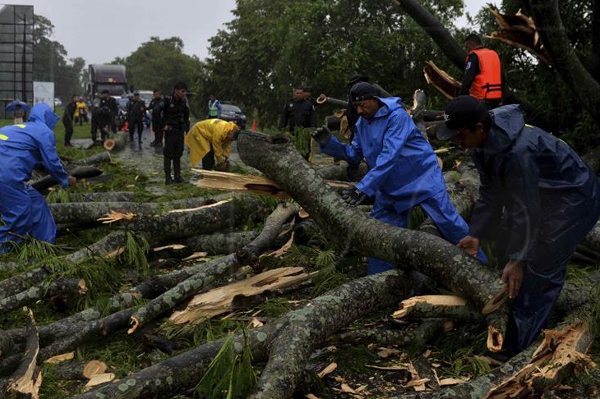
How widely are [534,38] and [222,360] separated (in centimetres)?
650

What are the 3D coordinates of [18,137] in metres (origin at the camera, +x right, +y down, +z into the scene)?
(-2.86, -0.63, 5.69)

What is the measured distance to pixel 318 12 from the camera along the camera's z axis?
58.7 feet

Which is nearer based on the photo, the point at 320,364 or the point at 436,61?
the point at 320,364

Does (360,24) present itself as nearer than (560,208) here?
No

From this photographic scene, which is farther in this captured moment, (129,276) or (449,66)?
(449,66)

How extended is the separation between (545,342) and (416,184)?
169 cm

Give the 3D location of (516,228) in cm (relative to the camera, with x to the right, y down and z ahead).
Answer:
(122, 16, 313)

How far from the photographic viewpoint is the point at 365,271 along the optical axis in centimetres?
469

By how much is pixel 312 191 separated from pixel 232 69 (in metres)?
31.5

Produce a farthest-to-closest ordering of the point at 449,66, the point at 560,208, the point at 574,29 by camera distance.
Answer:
1. the point at 449,66
2. the point at 574,29
3. the point at 560,208

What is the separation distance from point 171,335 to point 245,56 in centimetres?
2922

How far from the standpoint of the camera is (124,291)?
443cm

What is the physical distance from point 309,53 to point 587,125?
454 inches

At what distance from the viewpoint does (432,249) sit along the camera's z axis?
350 cm

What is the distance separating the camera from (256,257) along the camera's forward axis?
447 centimetres

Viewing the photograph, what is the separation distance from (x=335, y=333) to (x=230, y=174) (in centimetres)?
182

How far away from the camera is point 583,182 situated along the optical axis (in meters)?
3.11

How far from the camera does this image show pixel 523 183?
3.05 metres

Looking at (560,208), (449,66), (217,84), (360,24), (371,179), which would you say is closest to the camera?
(560,208)

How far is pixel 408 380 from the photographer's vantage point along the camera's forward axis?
322 centimetres

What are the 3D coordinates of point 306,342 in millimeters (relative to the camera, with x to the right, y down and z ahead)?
(33, 760, 2960)

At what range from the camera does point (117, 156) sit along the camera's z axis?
13.5 meters
